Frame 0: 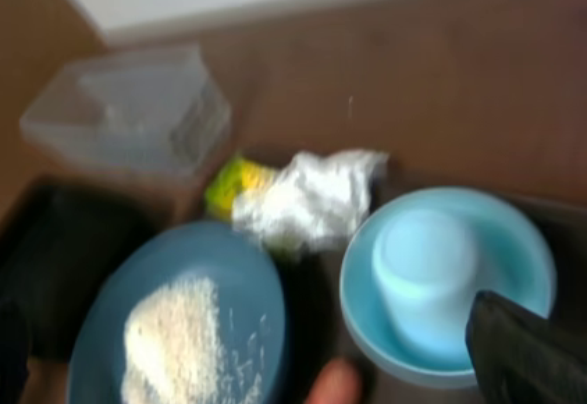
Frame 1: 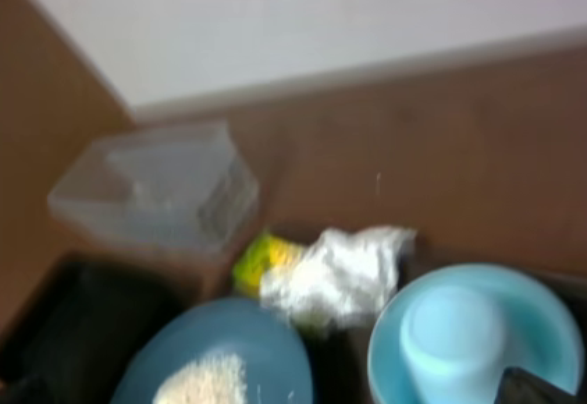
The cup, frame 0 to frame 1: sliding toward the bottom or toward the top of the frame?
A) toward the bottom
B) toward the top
A
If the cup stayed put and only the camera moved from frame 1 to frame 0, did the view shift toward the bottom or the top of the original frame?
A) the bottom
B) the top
A
